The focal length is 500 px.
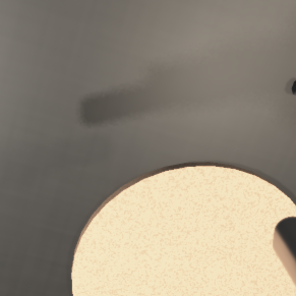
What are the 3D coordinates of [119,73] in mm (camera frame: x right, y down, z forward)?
(-10, -25, 167)

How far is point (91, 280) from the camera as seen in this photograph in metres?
0.189

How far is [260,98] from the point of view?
17.6 centimetres

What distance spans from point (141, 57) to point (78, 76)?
0.071ft

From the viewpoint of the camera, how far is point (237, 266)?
194 millimetres

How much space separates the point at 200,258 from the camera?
191 millimetres

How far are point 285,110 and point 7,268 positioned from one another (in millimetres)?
117

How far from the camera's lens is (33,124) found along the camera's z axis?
169mm

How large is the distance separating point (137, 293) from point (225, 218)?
4.5cm

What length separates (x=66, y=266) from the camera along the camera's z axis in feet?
0.623

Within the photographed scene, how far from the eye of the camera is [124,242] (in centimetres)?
18.5

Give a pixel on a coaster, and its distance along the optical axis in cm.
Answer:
(186,258), 19.0 cm

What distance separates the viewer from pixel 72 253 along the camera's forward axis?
0.188 metres

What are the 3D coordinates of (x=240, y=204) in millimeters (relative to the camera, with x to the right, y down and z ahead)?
(33, 21, 185)
